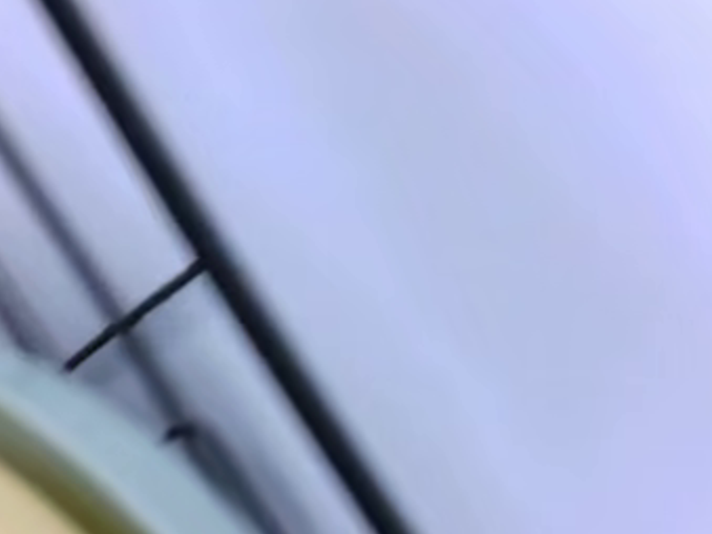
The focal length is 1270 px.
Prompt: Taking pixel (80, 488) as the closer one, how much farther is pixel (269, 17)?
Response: By about 5.0 cm.

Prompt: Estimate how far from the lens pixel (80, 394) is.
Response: It's roughly 22.9 cm from the lens.

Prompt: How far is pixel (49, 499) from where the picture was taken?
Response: Around 21.8 cm.

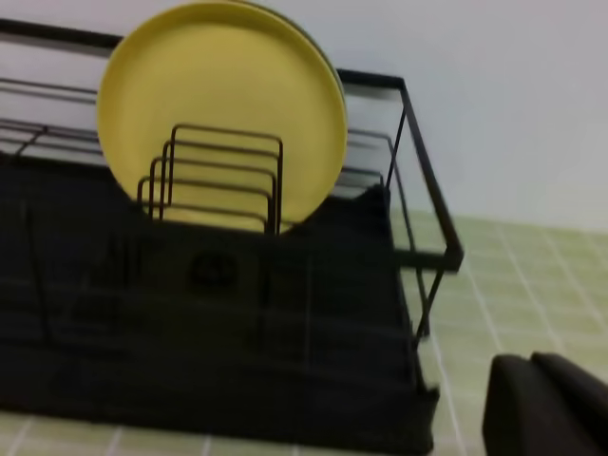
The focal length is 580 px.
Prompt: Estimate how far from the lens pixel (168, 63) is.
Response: It's roughly 43.2 cm from the lens.

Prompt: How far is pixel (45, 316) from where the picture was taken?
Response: Around 30.9 cm.

